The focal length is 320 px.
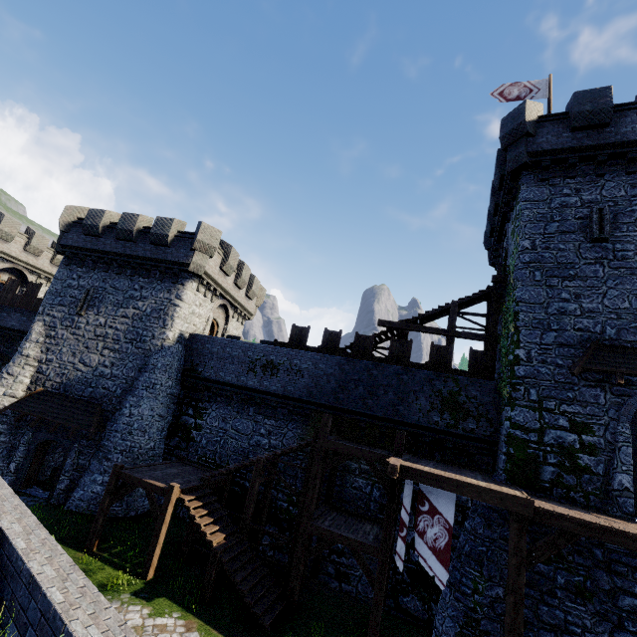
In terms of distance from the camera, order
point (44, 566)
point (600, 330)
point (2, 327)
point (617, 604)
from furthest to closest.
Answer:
1. point (2, 327)
2. point (600, 330)
3. point (617, 604)
4. point (44, 566)

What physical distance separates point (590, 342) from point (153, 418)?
808 inches

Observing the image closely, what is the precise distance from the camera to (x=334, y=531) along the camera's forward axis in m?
11.8

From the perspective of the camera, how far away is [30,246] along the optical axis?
91.7 feet

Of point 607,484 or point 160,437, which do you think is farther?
point 160,437

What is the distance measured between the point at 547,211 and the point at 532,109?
17.3 ft

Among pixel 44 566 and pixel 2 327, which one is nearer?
pixel 44 566

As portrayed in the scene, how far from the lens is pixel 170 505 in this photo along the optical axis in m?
12.1

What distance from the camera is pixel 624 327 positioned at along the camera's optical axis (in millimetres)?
11727

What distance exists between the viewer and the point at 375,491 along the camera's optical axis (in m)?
15.0

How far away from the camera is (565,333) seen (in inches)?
486

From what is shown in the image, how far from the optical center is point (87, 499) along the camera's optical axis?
15633mm

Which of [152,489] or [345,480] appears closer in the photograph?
[152,489]

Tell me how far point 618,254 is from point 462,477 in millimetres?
10690

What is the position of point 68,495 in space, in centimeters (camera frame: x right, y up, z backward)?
(-1335, -942, -1698)

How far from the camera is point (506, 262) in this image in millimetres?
17016

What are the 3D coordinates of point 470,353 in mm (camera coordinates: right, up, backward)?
(7670, -1785, -16094)

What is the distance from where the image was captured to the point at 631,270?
12211 mm

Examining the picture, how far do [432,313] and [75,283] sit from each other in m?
22.6

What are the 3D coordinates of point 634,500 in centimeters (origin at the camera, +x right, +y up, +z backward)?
(1062, -610, -1070)

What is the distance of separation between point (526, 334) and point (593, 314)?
2425 mm

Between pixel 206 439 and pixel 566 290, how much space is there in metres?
19.2

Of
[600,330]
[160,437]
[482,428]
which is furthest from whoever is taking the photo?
[160,437]
